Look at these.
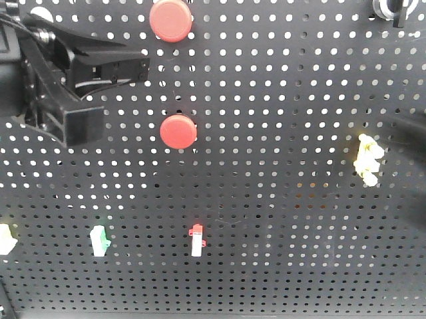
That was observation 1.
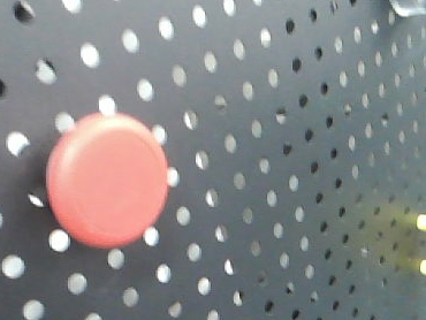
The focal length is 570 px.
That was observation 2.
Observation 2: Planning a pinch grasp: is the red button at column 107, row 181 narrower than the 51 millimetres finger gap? yes
